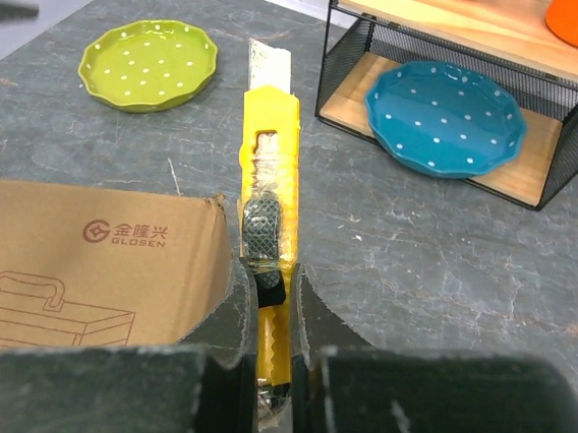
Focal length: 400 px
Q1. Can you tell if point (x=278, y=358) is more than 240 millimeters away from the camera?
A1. no

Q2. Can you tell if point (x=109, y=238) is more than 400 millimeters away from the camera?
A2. no

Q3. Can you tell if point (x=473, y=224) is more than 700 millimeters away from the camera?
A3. no

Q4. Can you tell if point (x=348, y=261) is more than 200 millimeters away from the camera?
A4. yes

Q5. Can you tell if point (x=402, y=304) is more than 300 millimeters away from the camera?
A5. yes

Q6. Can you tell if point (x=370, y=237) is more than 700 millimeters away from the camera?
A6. no

